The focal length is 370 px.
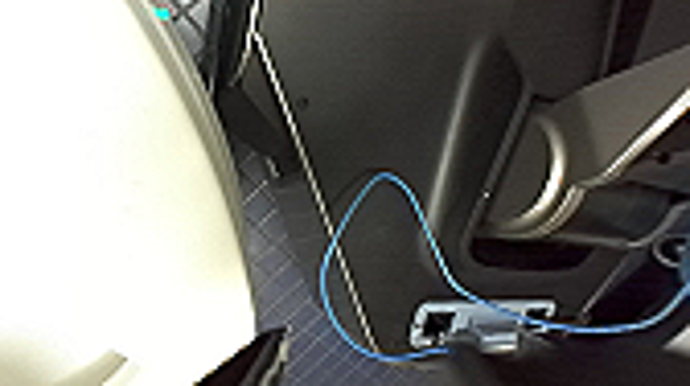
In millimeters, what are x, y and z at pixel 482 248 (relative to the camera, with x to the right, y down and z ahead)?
(165, 53, 425)

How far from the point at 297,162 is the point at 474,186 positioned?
17.1 cm

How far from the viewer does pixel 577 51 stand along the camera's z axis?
1.383ft

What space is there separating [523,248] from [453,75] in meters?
0.257

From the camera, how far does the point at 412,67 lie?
315 millimetres

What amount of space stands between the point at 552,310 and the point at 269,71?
45.5cm

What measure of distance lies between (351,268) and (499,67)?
0.757 feet

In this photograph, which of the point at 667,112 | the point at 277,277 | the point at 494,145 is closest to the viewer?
the point at 667,112

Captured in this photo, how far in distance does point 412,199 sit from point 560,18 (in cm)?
26.7

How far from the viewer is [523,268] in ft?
1.347

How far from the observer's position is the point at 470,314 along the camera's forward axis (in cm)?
42.3

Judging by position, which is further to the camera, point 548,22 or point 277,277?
point 277,277

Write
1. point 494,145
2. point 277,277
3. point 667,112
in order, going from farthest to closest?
point 277,277
point 494,145
point 667,112

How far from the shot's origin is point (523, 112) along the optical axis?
0.324 meters

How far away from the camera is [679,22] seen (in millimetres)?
427

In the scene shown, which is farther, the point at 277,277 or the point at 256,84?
the point at 277,277

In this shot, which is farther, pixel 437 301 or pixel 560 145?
pixel 437 301

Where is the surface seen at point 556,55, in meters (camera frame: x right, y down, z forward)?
(0.243, -0.166, 0.411)

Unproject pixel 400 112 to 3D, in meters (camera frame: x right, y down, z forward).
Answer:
(0.053, -0.079, 0.323)

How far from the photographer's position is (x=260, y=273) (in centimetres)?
70.2

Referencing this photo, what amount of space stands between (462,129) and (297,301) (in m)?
0.537

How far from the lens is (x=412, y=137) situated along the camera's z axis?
334 millimetres

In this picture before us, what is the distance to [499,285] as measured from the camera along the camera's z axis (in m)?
0.426
